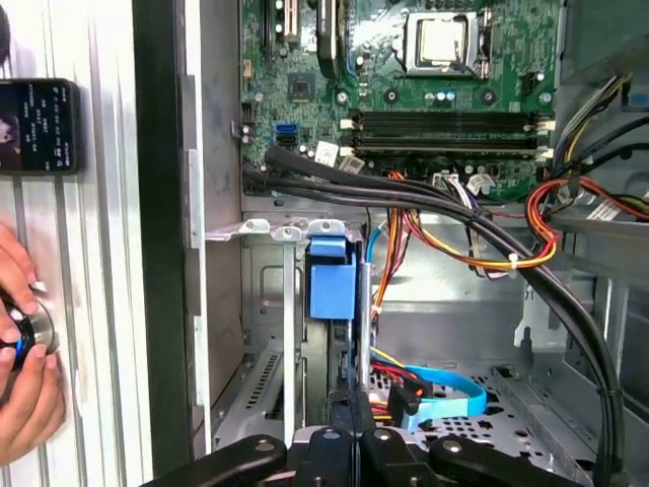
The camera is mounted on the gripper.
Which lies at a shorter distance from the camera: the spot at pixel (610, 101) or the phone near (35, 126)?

the spot at pixel (610, 101)

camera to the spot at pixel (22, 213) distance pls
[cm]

about 36.1 cm

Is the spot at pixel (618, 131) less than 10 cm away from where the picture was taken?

no

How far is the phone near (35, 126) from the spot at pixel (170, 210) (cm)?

about 25.5 cm

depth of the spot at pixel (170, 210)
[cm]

about 17.5 cm

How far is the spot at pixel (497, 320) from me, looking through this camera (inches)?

about 13.7 in

